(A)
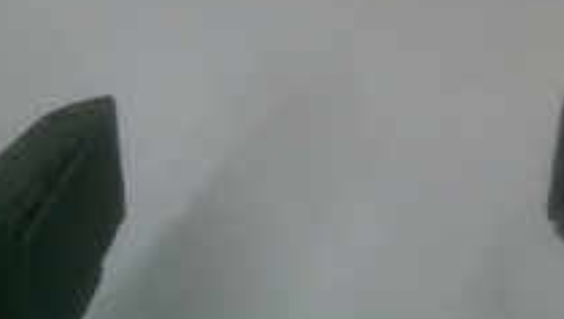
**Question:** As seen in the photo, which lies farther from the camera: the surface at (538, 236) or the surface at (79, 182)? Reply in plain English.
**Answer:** Of the pair the surface at (538, 236) and the surface at (79, 182), the one farther out is the surface at (538, 236).

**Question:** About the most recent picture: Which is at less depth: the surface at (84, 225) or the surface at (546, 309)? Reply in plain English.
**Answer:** Of the surface at (84, 225) and the surface at (546, 309), the lower depth value goes to the surface at (84, 225).

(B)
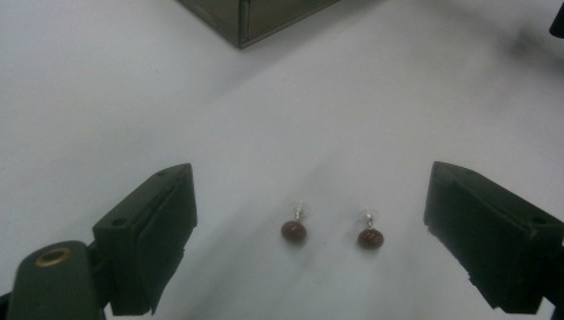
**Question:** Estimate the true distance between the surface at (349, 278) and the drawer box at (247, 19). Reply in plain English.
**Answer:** The distance separating the surface at (349, 278) and the drawer box at (247, 19) is roughly 15.5 centimeters.

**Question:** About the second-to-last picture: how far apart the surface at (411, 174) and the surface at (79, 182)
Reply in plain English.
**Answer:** The real-world distance between the surface at (411, 174) and the surface at (79, 182) is approximately 10.8 centimeters.

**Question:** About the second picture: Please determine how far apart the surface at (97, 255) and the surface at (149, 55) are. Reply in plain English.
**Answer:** Measured in 3D, the distance from the surface at (97, 255) to the surface at (149, 55) is 15.2 centimeters.

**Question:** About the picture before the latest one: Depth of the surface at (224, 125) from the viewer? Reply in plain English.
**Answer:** Relative to the camera, the surface at (224, 125) sits at a depth of 15.9 centimeters.

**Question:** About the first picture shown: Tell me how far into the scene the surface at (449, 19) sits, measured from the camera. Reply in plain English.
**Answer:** The surface at (449, 19) appears at a camera distance of 19.5 centimeters.

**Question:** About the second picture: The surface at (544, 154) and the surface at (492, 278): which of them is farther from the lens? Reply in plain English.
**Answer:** Of the surface at (544, 154) and the surface at (492, 278), the camera is farther from the surface at (544, 154).

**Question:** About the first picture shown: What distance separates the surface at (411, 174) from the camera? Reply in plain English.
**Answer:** In camera coordinates, the surface at (411, 174) has a depth of 16.6 centimeters.

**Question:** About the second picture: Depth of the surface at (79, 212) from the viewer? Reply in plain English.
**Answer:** From where the picture was taken, the surface at (79, 212) is about 12.3 centimeters away.

